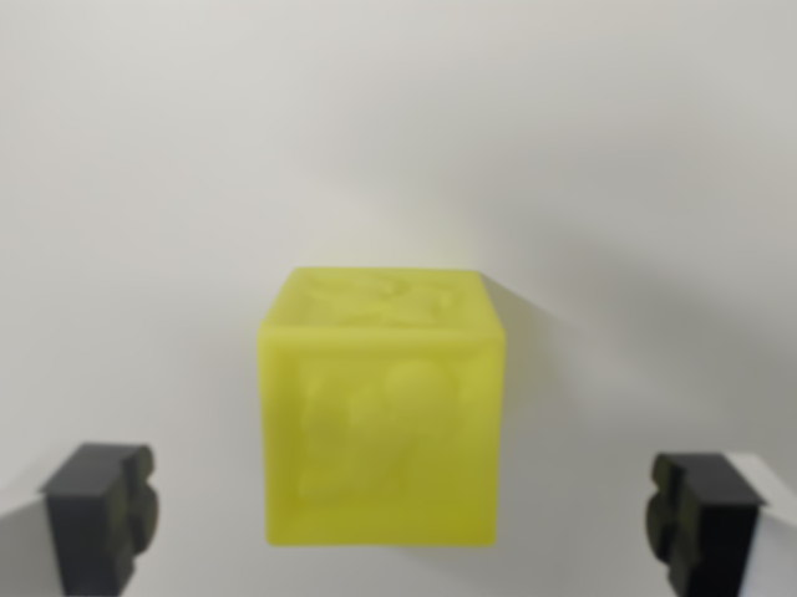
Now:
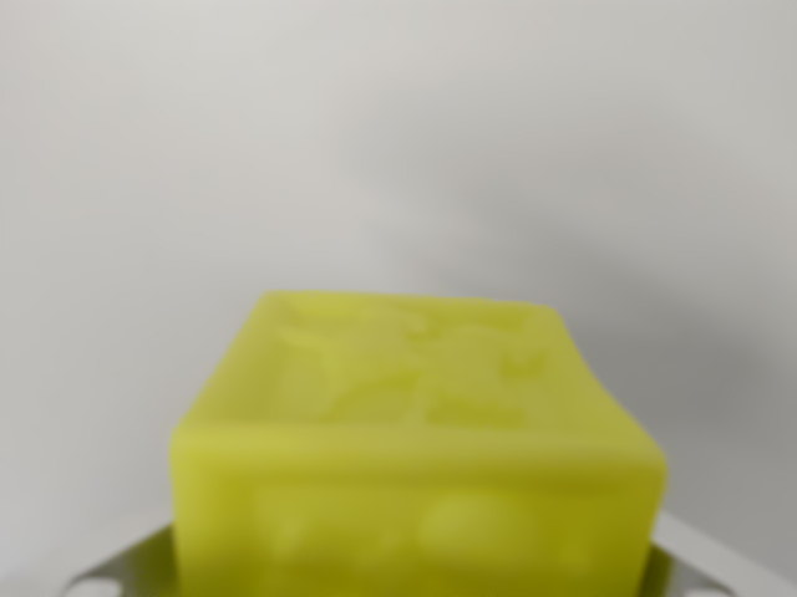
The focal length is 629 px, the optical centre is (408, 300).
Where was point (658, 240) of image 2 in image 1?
[696, 291]
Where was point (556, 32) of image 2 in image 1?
[556, 41]
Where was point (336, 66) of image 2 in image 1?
[280, 98]
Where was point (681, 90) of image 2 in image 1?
[719, 105]
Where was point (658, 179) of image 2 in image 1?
[693, 217]
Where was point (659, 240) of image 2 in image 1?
[697, 291]
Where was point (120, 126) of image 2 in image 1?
[13, 186]
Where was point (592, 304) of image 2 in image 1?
[616, 371]
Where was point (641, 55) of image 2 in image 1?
[667, 64]
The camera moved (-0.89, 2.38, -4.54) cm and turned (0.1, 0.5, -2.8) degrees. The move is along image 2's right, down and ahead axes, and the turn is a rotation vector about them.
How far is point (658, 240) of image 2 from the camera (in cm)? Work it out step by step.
Same point in image 1: (696, 291)
Lens distortion: small
Without the rotation = (696, 291) rotated by (-0.1, -0.5, 2.8) degrees = (689, 306)
Shift in y = 306 - 240 = 66 px
Pixels from centre = 306 - 300 = 6 px
Depth = (focal length * move down - pixels from centre * move ahead) / shift = (629 * 2.38 - 6 * (-4.54)) / 66 = (1497.02 - (-27.24)) / 66 = 1524.26 / 66 = 23.1 cm
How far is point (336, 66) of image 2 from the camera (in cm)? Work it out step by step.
Same point in image 1: (280, 98)
Lens distortion: small
Without the rotation = (280, 98) rotated by (-0.1, -0.5, 2.8) degrees = (284, 93)
Shift in x = 284 - 336 = -52 px
Pixels from centre = 284 - 408 = -124 px
Depth = (focal length * move right - pixels from centre * move ahead) / shift = (629 * (-0.89) - (-124) * (-4.54)) / (-52) = (-559.81 - 562.96) / (-52) = -1122.77 / (-52) = 21.6 cm
